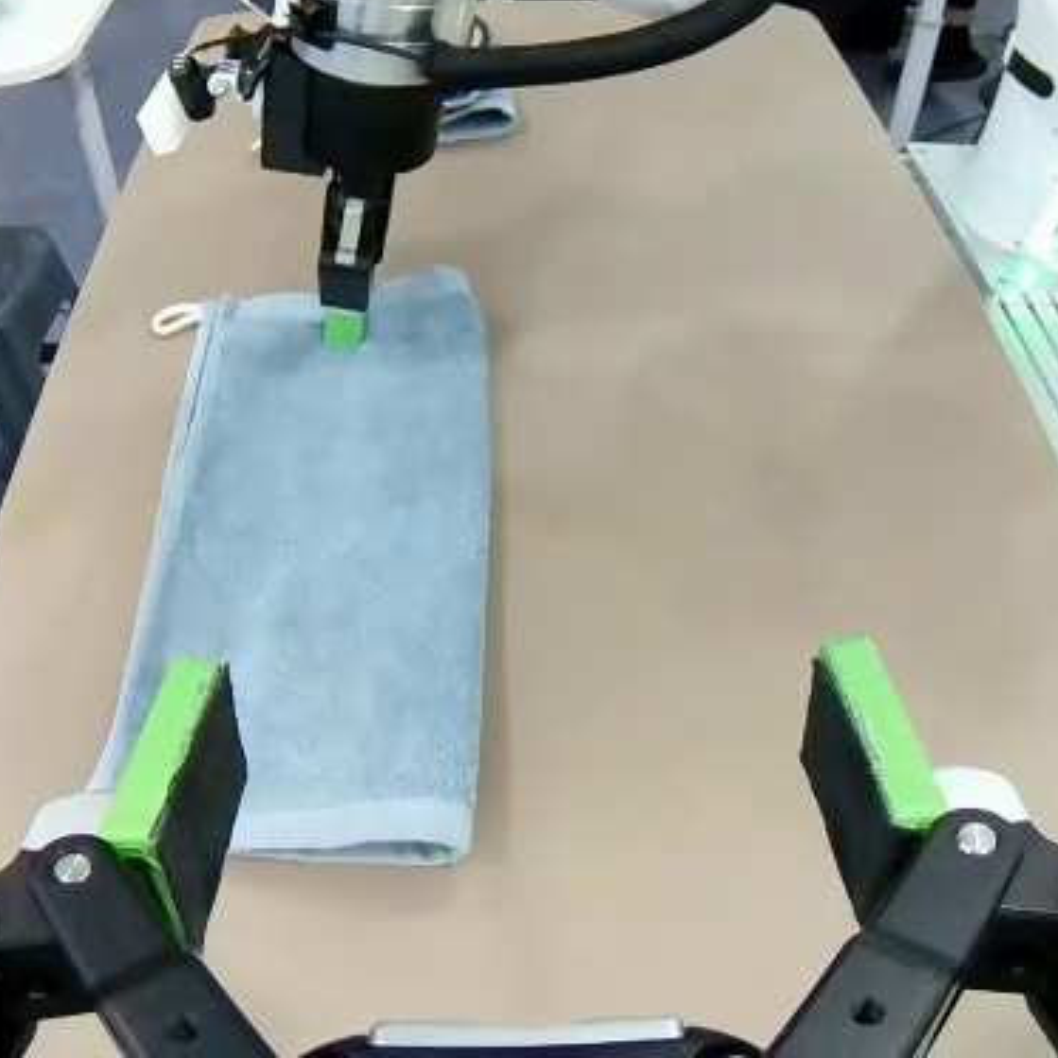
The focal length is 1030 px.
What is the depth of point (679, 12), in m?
0.41
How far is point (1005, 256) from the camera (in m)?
0.88
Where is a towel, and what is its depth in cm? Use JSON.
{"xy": [319, 540], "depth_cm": 50.5}
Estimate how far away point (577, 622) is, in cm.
47.7
